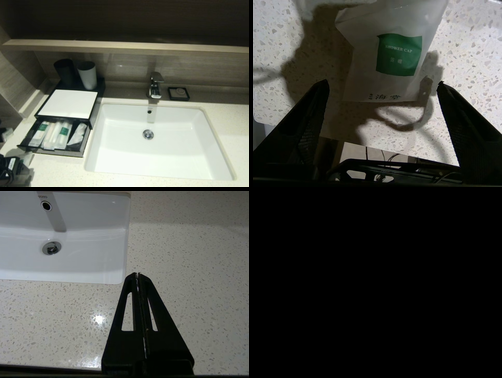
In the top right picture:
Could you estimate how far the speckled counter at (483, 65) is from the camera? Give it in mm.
142 millimeters

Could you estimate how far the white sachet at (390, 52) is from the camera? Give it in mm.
111 millimeters

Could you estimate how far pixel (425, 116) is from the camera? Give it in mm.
171 millimeters

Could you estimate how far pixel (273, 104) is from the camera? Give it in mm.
167 millimeters

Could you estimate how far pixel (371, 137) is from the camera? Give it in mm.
189 millimeters

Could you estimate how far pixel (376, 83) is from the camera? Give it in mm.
126 millimeters

